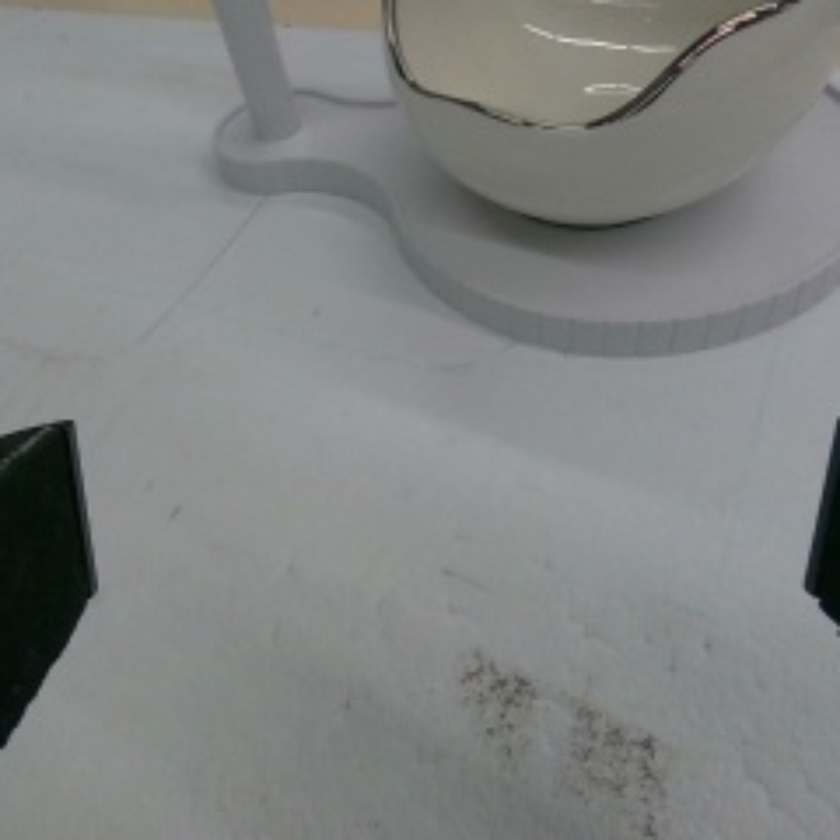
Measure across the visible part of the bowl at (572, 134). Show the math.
True size ≈ 11.2 cm
Opposite edges: (407, 113), (803, 113)
Apparent size = 803 - 407 = 396 px
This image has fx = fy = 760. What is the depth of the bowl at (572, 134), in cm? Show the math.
Distance = focal length * true size / apparent size = 760 * 11.2 / 396 = 21.5 cm
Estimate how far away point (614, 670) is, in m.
0.18
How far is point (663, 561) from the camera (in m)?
0.20
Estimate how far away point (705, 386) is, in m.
0.23
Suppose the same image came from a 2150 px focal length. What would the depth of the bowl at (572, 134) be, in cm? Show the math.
Distance = focal length * true size / apparent size = 2150 * 11.2 / 396 = 60.8 cm
